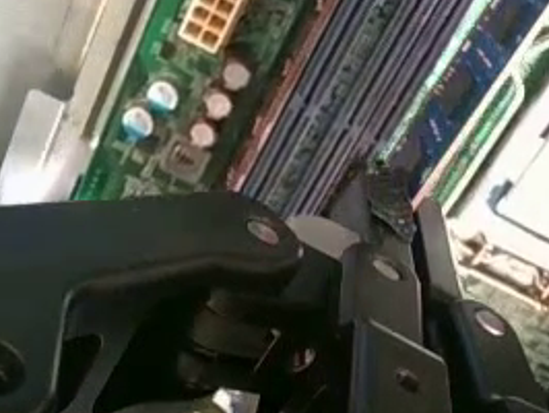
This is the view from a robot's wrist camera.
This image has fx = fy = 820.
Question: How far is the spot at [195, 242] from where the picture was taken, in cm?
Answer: It's about 10.1 centimeters away.

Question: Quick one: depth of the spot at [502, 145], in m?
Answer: 0.214 meters from the camera.

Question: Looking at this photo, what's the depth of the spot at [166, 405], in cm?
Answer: Roughly 10.6 centimeters from the viewpoint.

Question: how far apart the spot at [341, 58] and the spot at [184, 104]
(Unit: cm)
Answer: Around 4.2 centimeters, point to point.

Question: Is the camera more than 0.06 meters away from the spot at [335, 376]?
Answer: Yep

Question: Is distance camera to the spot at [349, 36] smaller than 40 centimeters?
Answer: Yep

